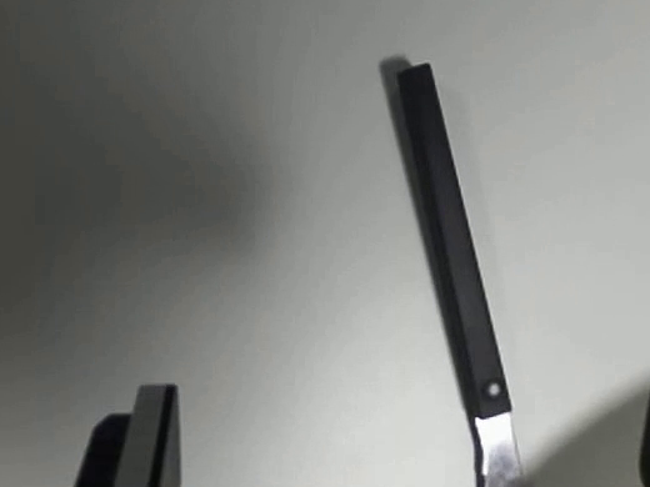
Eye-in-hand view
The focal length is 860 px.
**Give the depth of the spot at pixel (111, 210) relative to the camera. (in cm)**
approximately 24.9 centimeters

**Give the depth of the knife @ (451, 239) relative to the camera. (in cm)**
approximately 27.3 centimeters

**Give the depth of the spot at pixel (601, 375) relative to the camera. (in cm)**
approximately 29.5 centimeters

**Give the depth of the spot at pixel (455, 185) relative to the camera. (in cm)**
approximately 27.2 centimeters

